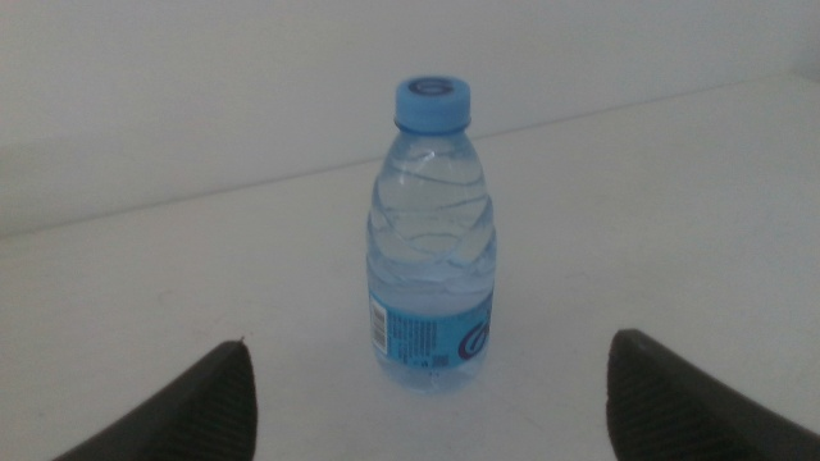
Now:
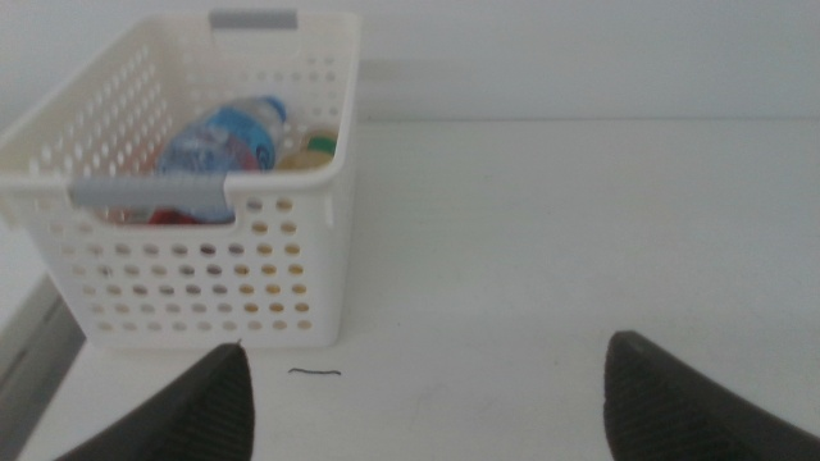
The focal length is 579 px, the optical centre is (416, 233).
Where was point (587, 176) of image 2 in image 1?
[308, 263]
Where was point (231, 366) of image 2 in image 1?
on the gripper
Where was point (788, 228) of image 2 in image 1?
[549, 279]
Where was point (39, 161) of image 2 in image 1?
out of view
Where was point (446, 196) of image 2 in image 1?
[102, 350]
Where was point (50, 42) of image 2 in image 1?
out of view
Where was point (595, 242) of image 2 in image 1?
[321, 371]
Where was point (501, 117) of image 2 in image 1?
[195, 198]
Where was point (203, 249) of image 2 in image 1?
out of view
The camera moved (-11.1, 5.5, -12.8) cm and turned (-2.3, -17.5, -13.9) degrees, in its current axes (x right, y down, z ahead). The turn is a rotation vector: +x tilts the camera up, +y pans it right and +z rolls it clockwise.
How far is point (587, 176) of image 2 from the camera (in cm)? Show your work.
Same point in image 1: (308, 263)
Lens distortion: small
Without the rotation = (308, 263) rotated by (2.3, 17.5, 13.9) degrees = (484, 234)
Shift in x = 484 - 587 = -103 px
Pixels from centre = 484 - 416 = 68 px
Depth = (focal length * move right - pixels from centre * move ahead) / shift = (579 * (-11.1) - 68 * (-12.8)) / (-103) = (-6426.9 - (-870.4)) / (-103) = -5556.5 / (-103) = 53.9 cm
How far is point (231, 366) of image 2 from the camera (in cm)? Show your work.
Same point in image 1: it moves with the camera, so can't triangulate
Depth by eye: about 10.4 cm
